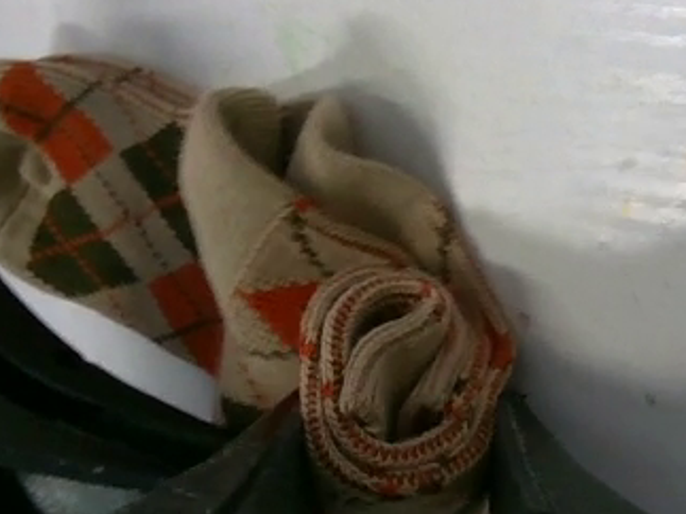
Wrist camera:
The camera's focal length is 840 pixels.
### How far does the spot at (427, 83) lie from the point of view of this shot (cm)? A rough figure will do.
14 cm

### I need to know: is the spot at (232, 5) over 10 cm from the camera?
yep

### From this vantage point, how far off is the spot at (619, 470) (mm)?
129 mm

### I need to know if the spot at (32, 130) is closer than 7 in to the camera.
nope

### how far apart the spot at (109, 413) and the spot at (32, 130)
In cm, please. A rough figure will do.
9 cm

